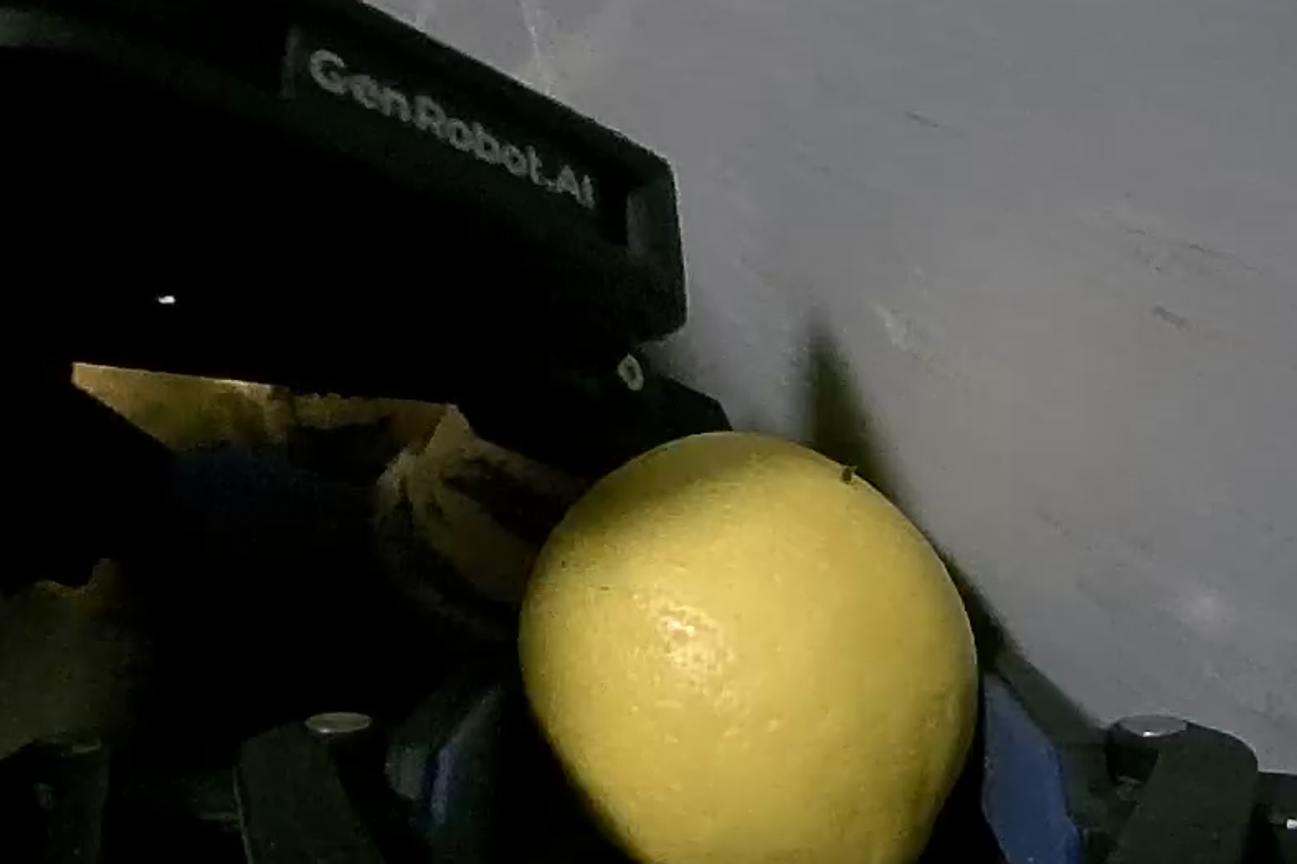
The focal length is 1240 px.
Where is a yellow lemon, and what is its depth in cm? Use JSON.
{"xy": [750, 666], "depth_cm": 11.5}
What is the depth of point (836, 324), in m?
0.16
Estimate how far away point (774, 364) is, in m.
0.17
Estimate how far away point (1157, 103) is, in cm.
10.1
